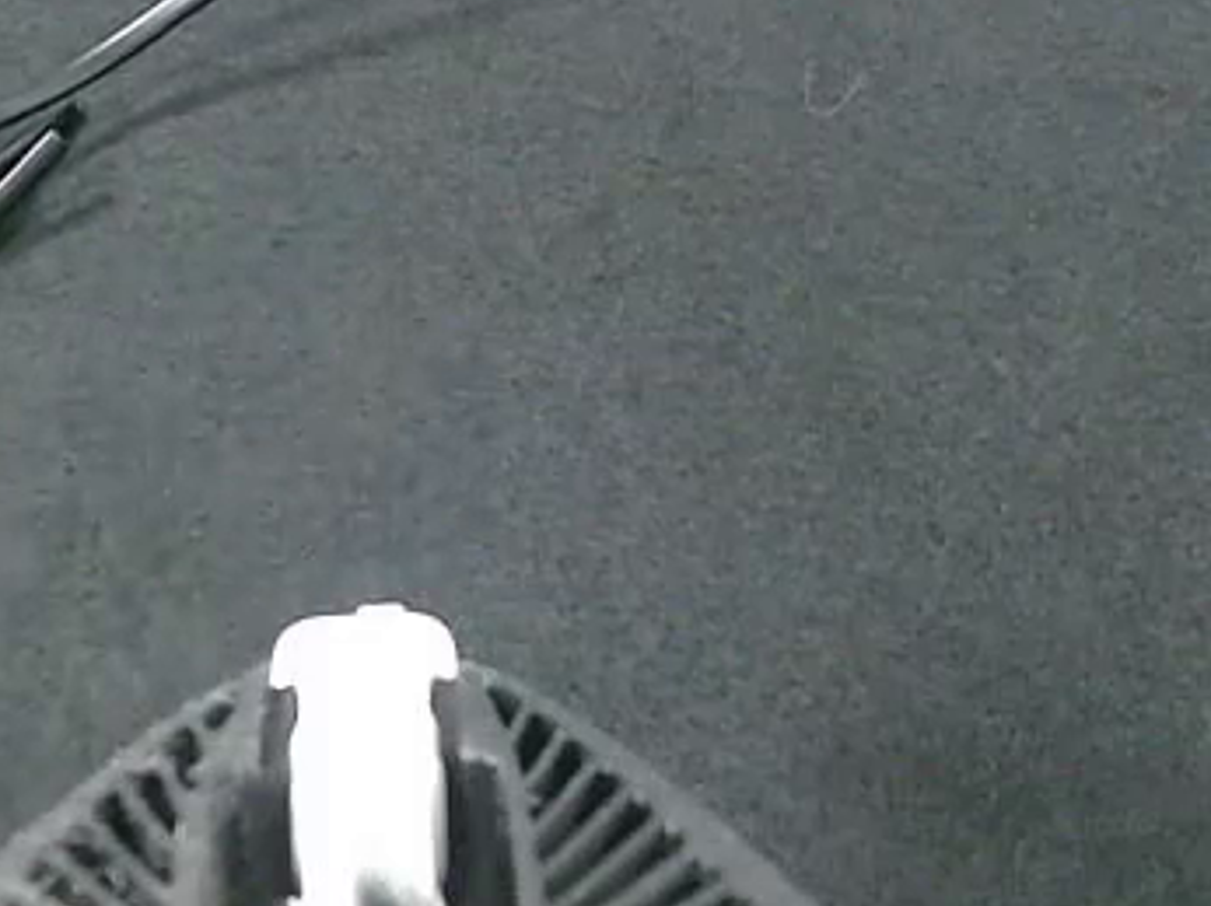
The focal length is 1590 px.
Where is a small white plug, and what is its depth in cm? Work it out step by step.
Pixel: (358, 830)
Opposite edges: (289, 796), (445, 782)
Size in pixels = √((445 - 289)² + (796 - 782)²) = 157 px
Actual size ≈ 1.2 cm
Depth = focal length · actual size / size in pixels = 1590 · 1.2 / 157 = 12.2 cm
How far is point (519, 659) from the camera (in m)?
0.23
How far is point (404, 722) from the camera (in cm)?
12.8
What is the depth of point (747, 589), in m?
0.23
